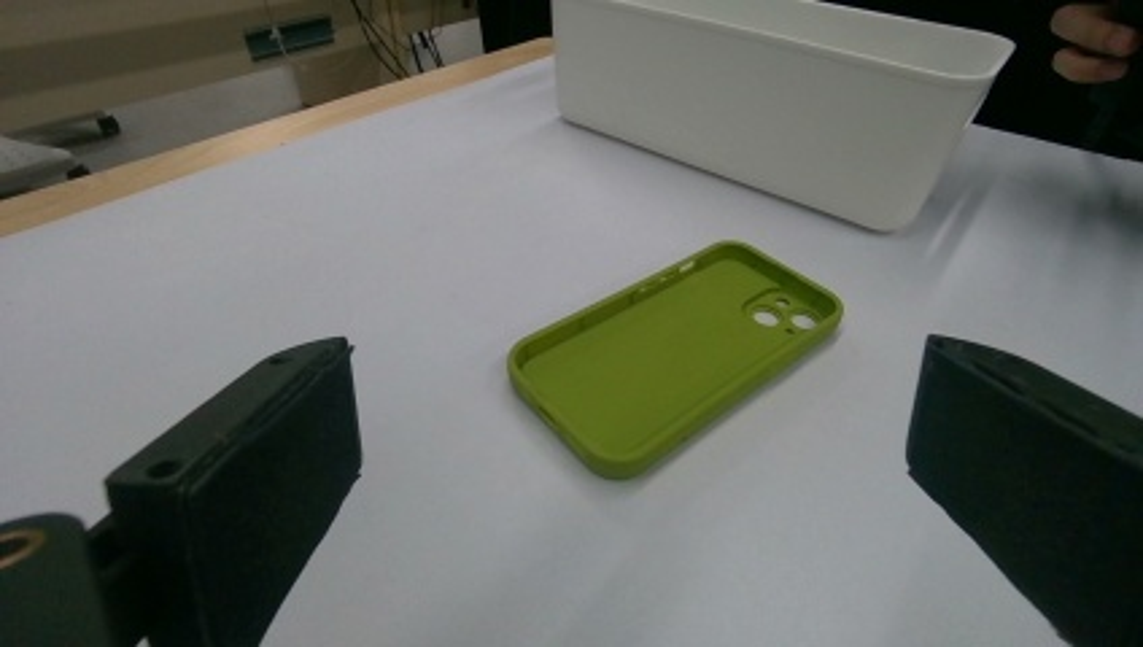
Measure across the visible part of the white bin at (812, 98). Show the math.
True size ~ 25.8 cm
Opposite edges: (556, 64), (960, 136)
Apparent size = sqrt((960 - 556)**2 + (136 - 64)**2) = 410 px
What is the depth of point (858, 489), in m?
0.213
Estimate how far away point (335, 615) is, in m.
0.175
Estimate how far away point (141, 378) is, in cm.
24.3
